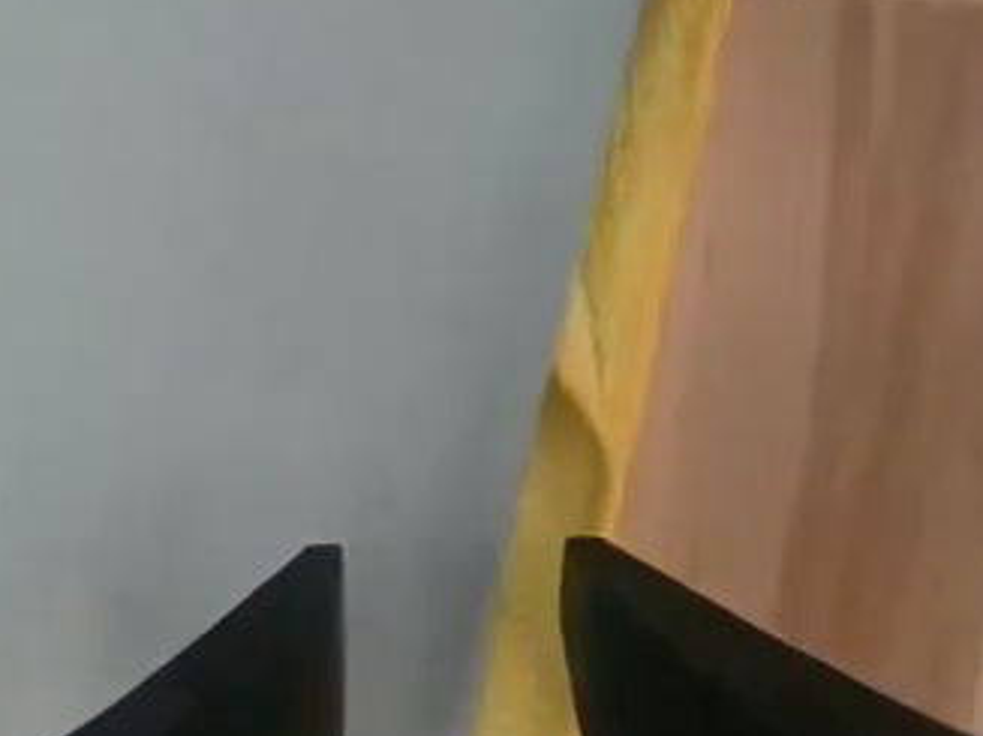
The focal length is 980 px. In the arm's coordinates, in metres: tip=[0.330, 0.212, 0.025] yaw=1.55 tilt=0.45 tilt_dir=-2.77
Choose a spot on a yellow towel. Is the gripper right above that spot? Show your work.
Yellow towel: at (620, 380)
Where the gripper would land: (467, 564)
Error right in the picture ≈ 0.020 m
Error up in the picture ≈ 0.025 m
Picture right, in the arm's axes = (cos(yaw), sin(yaw)) = (cos(1.55), sin(1.55)) = (0.021, 1.000)
Picture up, in the arm's axes = (-sin(yaw), cos(yaw)) = (-1.000, 0.021)
Move = error right · picture right + error up · picture up = 0.020 · (0.021, 1.000) + 0.025 · (-1.000, 0.021) = (-0.025, 0.021) m
New position = tip + move = (0.330, 0.212) + (-0.025, 0.021) = (0.305, 0.233) m
Length of the move = √((-0.025)² + 0.021²) = 0.033 m
Lined up (within 0.02 m)? 0.033 ≥ 0.02, so no
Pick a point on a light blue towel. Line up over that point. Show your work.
Light blue towel: at (52, 256)
Where the gripper would land: (467, 564)
Error right in the picture ≈ -0.061 m
Error up in the picture ≈ 0.046 m
Picture right, in the arm's axes = (cos(yaw), sin(yaw)) = (cos(1.55), sin(1.55)) = (0.021, 1.000)
Picture up, in the arm's axes = (-sin(yaw), cos(yaw)) = (-1.000, 0.021)
Move = error right · picture right + error up · picture up = -0.061 · (0.021, 1.000) + 0.046 · (-1.000, 0.021) = (-0.047, -0.060) m
New position = tip + move = (0.330, 0.212) + (-0.047, -0.060) = (0.283, 0.152) m
Length of the move = √((-0.047)² + (-0.060)²) = 0.076 m
Lined up before moving (within 0.02 m)? 0.076 ≥ 0.02, so no
